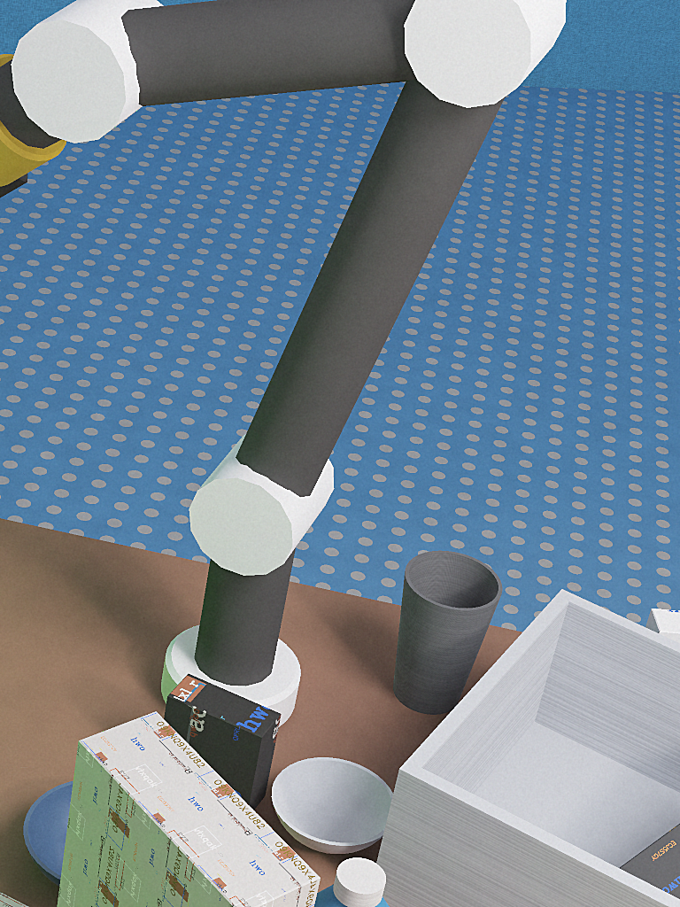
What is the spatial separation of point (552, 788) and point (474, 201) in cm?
313.5

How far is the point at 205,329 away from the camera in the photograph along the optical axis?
12.467 feet

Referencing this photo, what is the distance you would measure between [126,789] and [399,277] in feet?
1.220

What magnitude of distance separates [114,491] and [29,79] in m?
2.091

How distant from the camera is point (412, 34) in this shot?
3.830 ft

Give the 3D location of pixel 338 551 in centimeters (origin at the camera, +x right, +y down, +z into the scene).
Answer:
(-0.2, 16.0, 325.3)

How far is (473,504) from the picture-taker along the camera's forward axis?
3440 millimetres

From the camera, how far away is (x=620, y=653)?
1473 mm

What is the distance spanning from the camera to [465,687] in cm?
156.5

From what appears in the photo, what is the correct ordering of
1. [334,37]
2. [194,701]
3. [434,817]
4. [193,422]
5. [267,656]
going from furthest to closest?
[193,422] → [267,656] → [194,701] → [434,817] → [334,37]

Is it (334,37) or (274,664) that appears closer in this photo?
(334,37)

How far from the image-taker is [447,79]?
1.173 m

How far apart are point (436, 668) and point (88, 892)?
39.9cm

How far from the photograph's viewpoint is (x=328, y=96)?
4873 mm

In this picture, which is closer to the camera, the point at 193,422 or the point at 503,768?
the point at 503,768

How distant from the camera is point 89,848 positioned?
116.8 cm

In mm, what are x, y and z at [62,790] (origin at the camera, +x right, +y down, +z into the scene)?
(-188, 228, 1351)

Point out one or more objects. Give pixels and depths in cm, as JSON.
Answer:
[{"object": "bowl", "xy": [332, 804], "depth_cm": 142.0}]
